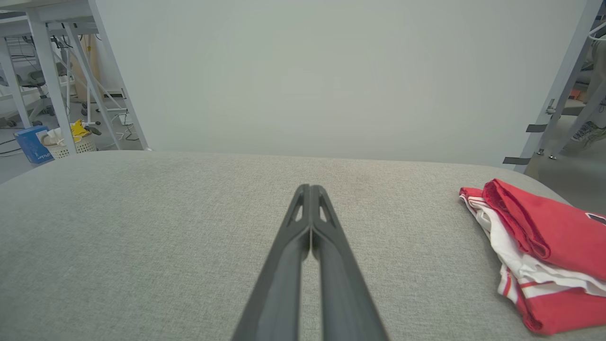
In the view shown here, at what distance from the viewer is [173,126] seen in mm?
777

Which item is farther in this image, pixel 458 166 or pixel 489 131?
pixel 489 131

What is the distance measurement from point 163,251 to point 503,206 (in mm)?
402

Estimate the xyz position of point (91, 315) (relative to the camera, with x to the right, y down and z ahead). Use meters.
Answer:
(-0.196, 0.136, 0.205)

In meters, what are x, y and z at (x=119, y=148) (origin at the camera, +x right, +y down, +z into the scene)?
(-1.137, -0.128, 1.425)

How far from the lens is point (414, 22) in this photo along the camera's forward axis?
1.641 feet

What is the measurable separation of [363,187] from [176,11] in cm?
64.6

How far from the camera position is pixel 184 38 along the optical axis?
61.9 cm

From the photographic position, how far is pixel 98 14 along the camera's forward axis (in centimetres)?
63.0

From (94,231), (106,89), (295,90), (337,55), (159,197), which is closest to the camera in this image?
(94,231)

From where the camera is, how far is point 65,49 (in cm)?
202.6

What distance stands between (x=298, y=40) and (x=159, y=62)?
0.420 meters

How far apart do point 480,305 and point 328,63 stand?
1.789 feet

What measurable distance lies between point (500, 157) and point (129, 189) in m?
0.851

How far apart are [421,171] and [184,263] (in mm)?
396

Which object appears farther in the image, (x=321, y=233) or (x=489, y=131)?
(x=489, y=131)

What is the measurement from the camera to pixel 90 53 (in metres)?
2.332

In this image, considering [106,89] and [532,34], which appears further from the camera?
[106,89]

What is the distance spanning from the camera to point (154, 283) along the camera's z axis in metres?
0.229

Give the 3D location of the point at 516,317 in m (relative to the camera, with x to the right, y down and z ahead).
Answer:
(0.187, 0.129, 0.191)

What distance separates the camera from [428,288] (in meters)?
0.217

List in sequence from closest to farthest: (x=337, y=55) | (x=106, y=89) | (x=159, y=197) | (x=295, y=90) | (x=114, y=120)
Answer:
1. (x=159, y=197)
2. (x=337, y=55)
3. (x=295, y=90)
4. (x=114, y=120)
5. (x=106, y=89)

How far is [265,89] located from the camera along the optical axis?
2.110ft
